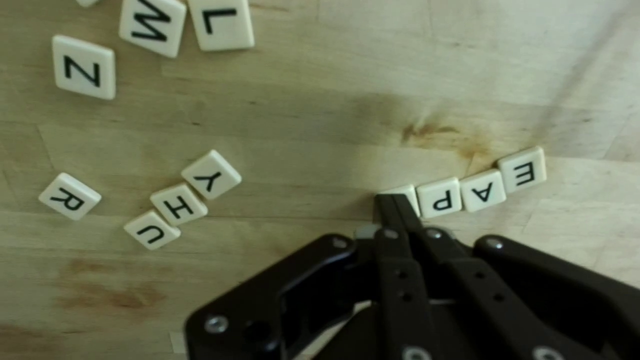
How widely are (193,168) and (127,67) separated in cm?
4.5

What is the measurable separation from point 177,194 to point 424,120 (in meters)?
0.111

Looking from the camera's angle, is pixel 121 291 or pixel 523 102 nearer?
pixel 523 102

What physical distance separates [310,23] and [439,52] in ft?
0.160

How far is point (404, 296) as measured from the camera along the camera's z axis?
0.292 ft

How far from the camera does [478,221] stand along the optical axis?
185mm

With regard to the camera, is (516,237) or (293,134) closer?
(293,134)

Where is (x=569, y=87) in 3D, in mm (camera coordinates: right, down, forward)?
(98, -38, 146)

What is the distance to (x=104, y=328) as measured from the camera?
0.222 metres

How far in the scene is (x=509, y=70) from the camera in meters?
0.141

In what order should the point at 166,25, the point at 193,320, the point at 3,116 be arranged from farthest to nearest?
the point at 3,116 → the point at 166,25 → the point at 193,320

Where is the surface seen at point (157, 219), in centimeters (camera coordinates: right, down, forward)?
(-7.6, 1.8, 16.9)

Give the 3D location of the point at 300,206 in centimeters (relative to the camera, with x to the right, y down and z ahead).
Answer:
(-1.1, 1.2, 17.5)

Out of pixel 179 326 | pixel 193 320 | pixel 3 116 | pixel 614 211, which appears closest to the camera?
pixel 193 320

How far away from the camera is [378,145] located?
15.7 centimetres

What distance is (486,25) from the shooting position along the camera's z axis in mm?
131

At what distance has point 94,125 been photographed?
0.146 m

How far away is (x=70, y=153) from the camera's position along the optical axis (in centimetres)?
15.3

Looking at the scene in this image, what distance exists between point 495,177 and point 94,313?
0.752 ft

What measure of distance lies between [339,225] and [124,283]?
122 mm

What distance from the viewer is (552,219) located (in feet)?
0.614

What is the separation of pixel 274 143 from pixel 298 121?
14 mm

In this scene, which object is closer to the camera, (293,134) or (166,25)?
(166,25)
